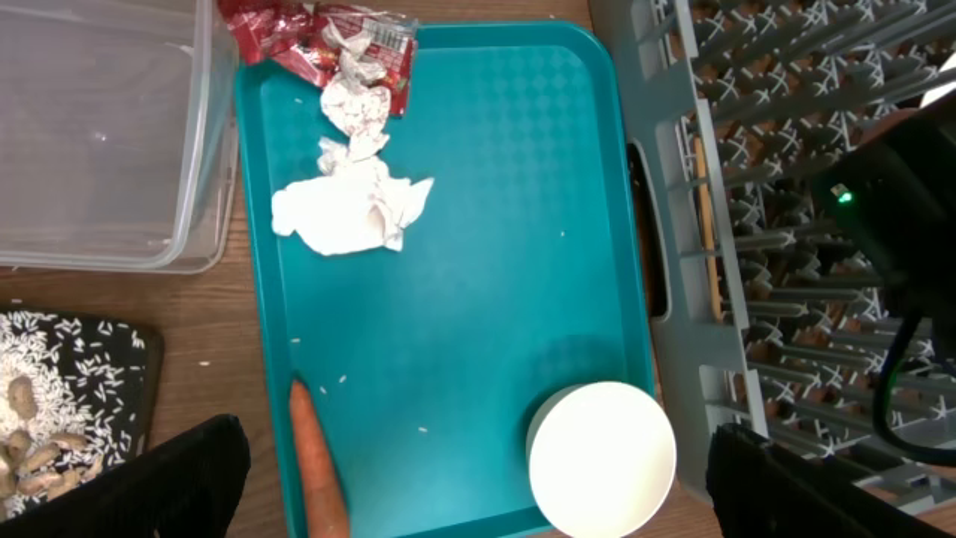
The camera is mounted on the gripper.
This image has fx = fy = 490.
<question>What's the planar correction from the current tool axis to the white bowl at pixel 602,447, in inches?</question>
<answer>Go 4 inches right and 8 inches down.</answer>
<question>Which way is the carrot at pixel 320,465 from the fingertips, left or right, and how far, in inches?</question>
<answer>Maybe 5 inches left.</answer>
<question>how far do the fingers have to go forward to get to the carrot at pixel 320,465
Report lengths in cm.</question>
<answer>It's 18 centimeters.</answer>
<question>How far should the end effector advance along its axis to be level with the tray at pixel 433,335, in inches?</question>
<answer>10 inches.</answer>
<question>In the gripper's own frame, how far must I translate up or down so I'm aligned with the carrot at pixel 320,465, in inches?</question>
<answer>Move 8 inches down.</answer>
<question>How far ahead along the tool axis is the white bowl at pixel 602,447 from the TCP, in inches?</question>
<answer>Something like 8 inches.</answer>
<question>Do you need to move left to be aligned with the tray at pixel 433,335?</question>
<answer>Yes</answer>
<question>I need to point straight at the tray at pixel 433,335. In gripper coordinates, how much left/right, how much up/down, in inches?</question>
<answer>Shift 1 inch left and 6 inches down.</answer>
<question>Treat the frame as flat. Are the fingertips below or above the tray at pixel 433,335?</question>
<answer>The fingertips appear below the tray at pixel 433,335 in the frame.</answer>
